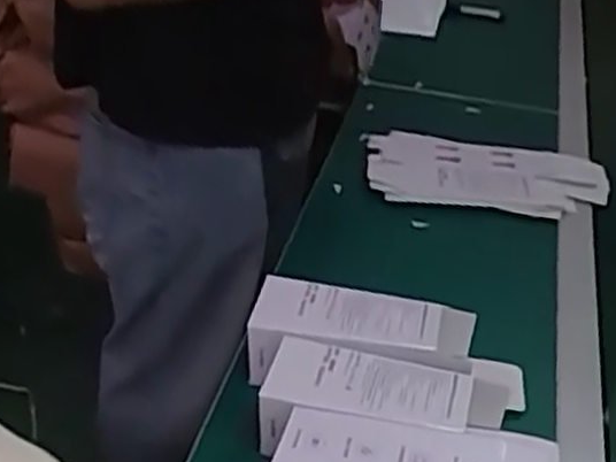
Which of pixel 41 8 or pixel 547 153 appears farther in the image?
pixel 41 8

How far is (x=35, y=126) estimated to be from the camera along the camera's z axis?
5.792 feet

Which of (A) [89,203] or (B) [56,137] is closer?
(A) [89,203]

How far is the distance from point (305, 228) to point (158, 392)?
29.0 cm

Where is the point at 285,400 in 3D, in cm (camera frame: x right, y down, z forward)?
(-1.7, 13.0, 68.7)

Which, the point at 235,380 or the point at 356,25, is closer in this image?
the point at 235,380

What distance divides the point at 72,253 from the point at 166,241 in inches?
39.41

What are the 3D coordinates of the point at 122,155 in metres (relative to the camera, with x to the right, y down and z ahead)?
(-0.209, -0.085, 1.050)

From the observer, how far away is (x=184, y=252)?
3.489 ft

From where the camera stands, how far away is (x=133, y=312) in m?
1.147

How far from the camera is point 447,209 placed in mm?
1050

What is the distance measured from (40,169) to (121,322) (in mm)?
783

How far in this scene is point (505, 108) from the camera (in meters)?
1.322

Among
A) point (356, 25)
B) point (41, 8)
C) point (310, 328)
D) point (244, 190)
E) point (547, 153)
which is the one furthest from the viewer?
point (356, 25)

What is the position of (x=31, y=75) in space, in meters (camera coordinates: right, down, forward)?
(-0.496, -0.281, 1.697)

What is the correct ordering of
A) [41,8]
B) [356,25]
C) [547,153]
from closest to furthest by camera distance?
[547,153] < [41,8] < [356,25]

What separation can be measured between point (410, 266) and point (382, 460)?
0.448 m

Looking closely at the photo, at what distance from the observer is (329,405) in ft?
2.235

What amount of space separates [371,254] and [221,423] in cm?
32.5

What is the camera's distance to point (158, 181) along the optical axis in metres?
1.033

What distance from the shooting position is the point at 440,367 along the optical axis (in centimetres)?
72.8

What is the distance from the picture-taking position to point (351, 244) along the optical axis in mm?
1073

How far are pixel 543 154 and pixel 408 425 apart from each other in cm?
59.3
